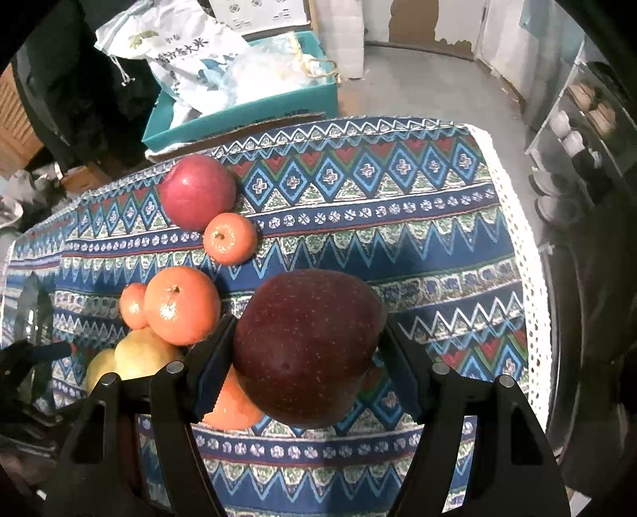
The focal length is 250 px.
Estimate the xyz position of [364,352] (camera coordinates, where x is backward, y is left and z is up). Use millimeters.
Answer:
(-87, -21, -36)

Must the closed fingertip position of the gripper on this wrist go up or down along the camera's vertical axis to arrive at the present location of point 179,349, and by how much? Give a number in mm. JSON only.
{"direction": "down", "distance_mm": 43}

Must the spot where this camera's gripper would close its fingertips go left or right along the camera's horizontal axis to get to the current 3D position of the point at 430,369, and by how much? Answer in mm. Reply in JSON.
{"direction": "right", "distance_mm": 41}

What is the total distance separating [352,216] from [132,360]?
22.5cm

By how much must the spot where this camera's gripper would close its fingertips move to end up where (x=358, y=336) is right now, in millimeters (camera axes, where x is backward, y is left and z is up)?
(43, -17, 7)

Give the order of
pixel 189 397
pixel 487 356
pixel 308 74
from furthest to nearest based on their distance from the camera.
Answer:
pixel 308 74 → pixel 487 356 → pixel 189 397

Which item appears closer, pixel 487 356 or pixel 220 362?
pixel 220 362

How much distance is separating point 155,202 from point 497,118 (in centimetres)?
123.0

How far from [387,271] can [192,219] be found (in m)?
0.171

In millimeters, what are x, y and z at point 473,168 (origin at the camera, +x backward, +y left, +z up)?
(-194, -166, 90)

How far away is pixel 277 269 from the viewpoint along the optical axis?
0.214 meters

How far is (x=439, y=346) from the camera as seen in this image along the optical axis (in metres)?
0.166

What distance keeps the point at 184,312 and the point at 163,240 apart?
119mm

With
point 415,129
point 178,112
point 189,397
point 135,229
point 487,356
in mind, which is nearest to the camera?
point 189,397

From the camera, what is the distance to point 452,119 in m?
0.711

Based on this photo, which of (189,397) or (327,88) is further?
(327,88)

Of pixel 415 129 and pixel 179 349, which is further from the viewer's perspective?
pixel 415 129

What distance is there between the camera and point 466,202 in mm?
192

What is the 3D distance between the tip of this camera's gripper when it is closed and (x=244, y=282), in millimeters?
104

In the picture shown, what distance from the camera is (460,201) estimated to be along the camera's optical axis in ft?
0.642

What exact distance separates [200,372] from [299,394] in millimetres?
36

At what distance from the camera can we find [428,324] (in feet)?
0.570

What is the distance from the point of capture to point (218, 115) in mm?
317

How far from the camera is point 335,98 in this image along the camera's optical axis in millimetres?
329

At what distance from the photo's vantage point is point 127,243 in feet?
0.795

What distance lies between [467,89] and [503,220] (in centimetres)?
113.6

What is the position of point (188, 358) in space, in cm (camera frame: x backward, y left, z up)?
(-7.6, 4.3, -3.7)
